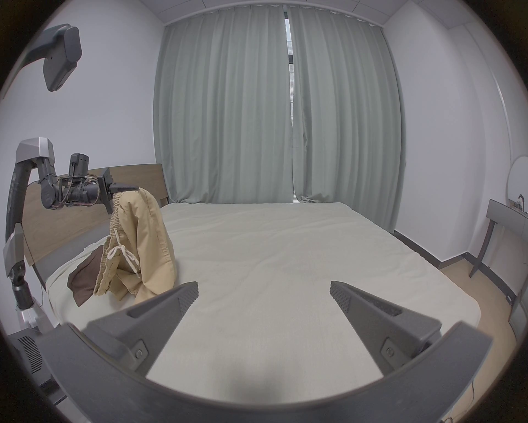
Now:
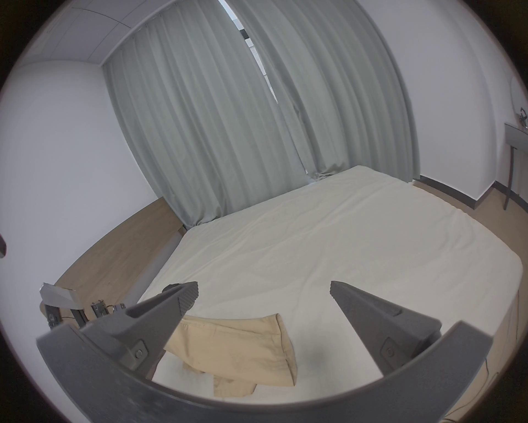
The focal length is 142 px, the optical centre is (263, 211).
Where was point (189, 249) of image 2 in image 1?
[165, 217]
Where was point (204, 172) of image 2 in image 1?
[207, 157]
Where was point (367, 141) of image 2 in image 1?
[354, 184]
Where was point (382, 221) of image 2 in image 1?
[342, 241]
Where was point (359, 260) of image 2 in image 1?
[312, 260]
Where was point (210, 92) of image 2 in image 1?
[242, 94]
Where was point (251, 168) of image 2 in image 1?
[248, 171]
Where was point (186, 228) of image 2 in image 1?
[169, 201]
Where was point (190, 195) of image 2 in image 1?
[186, 173]
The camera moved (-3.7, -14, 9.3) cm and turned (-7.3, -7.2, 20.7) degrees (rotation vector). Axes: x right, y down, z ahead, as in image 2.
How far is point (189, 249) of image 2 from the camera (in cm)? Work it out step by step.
Same point in image 1: (165, 217)
Lens distortion: too large to triangulate
Estimated depth ~ 108.5 cm
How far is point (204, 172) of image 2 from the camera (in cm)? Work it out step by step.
Same point in image 1: (207, 157)
Lens distortion: small
Corrected for the turn = (207, 157) rotated by (7.3, 7.2, -20.7) degrees = (206, 160)
Disparity in y = 160 - 172 = -12 px
Pixels from centre = 160 - 211 = -51 px
Depth = (focal length * move down - pixels from centre * move ahead) / disparity = (142 * (-14) - (-51) * 9.3) / (-12) = (-1988 - (-474.3)) / (-12) = -1513.7 / (-12) = 126.1 cm
